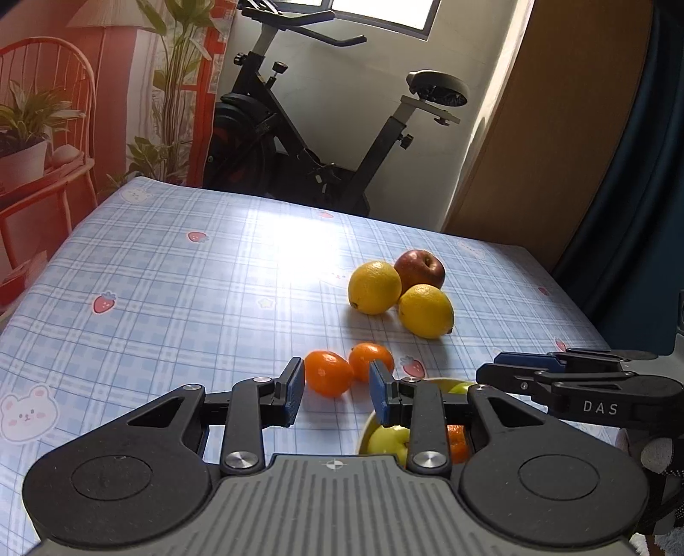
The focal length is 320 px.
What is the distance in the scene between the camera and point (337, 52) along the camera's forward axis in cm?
106.0

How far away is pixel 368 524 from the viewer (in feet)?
0.140

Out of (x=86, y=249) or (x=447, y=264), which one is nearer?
(x=86, y=249)

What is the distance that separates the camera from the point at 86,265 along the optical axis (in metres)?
0.291

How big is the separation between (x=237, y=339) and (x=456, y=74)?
1.287m

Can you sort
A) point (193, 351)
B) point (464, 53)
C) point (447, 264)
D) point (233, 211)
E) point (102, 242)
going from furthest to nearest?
point (464, 53) > point (447, 264) > point (233, 211) > point (102, 242) > point (193, 351)

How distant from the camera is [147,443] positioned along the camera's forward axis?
58 millimetres

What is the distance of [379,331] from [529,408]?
0.268 m

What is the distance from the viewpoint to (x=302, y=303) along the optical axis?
0.345 meters

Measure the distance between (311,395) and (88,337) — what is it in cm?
21.3

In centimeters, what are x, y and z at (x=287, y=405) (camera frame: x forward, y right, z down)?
(10.1, -1.6, 3.8)

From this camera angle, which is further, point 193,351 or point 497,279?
point 497,279

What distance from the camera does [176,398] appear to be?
8.4 centimetres

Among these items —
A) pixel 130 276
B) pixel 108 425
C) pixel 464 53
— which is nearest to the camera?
pixel 108 425

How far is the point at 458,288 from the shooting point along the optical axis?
0.456m

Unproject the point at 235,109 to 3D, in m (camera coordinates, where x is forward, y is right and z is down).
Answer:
(1.009, -0.366, -0.667)

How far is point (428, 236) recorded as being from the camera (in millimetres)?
574

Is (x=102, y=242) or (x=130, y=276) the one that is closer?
(x=130, y=276)

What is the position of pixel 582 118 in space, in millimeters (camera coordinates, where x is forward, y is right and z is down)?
(482, 564, -389)

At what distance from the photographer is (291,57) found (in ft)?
3.642

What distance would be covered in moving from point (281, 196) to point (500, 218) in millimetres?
819

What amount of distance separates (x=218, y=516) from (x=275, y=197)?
126.3 cm

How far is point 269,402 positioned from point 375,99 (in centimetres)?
134.5
